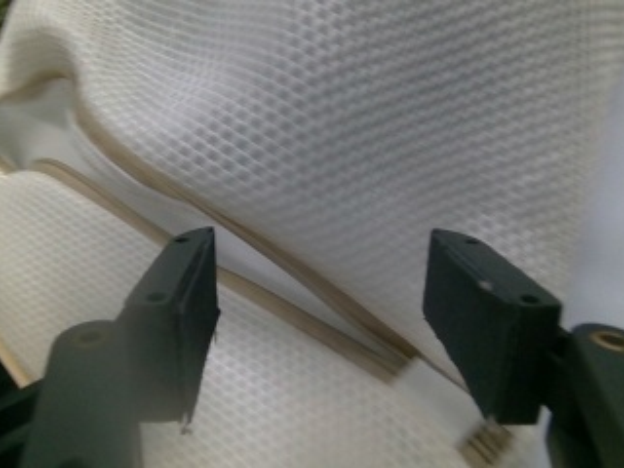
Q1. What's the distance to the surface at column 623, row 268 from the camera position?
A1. Somewhere near 16.1 centimetres.

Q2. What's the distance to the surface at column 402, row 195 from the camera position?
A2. Somewhere near 13.9 centimetres.

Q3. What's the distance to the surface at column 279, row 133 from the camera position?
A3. Somewhere near 14.7 centimetres.

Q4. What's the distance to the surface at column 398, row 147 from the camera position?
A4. Somewhere near 14.4 centimetres.

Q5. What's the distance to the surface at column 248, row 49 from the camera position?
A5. Somewhere near 15.0 centimetres.

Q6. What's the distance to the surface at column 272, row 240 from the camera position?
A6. Somewhere near 14.6 centimetres.

